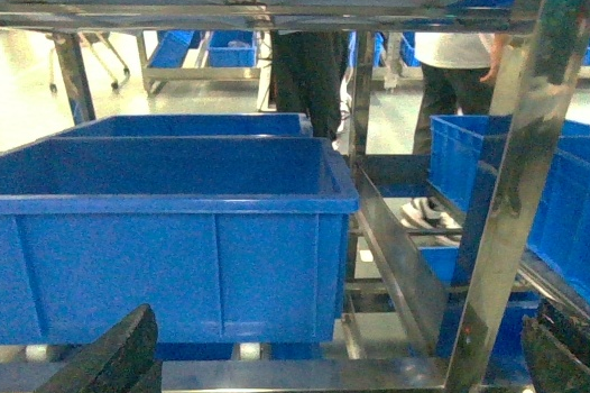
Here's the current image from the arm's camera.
Prompt: How far is the crate seen at [220, 230] from my fingertips?
A: 9.6 centimetres B: 14.8 centimetres C: 35.4 centimetres D: 22.9 centimetres
Response: C

